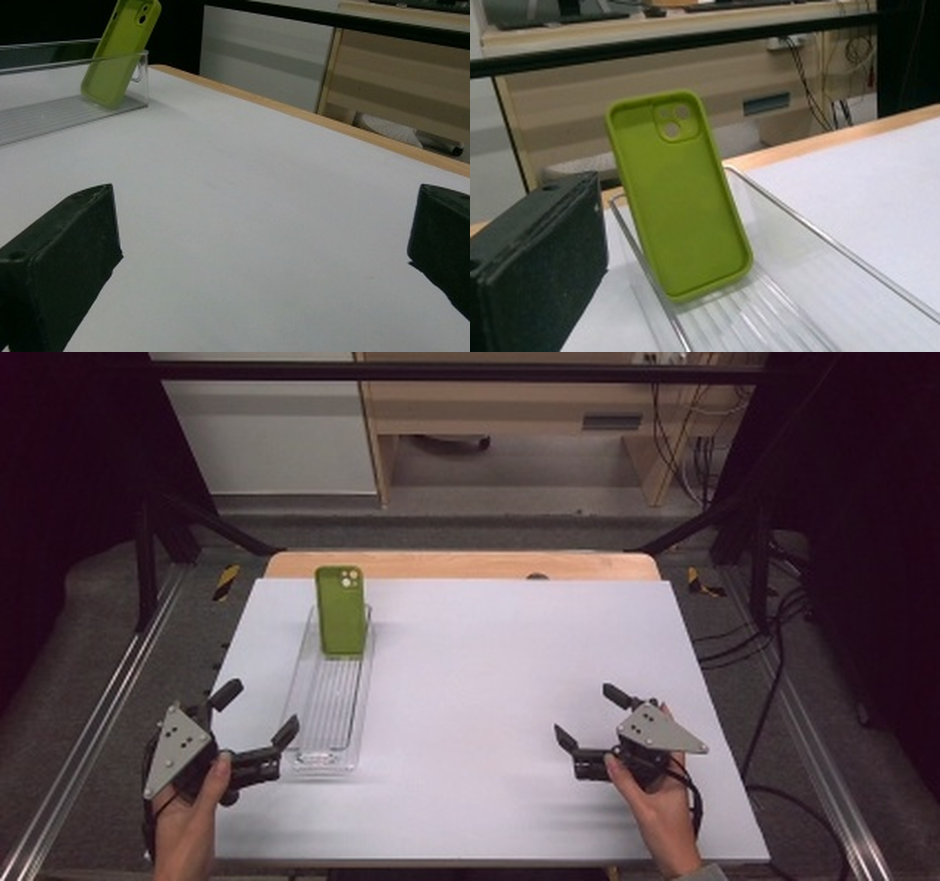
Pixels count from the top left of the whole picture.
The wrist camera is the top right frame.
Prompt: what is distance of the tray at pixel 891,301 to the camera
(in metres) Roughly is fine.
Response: I'd say 0.20 metres.

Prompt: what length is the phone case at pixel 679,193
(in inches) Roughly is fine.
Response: Around 6 inches long.

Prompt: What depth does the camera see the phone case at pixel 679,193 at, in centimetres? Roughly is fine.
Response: 32 centimetres or so.

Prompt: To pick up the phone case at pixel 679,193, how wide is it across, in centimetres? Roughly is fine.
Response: About 8 centimetres across.

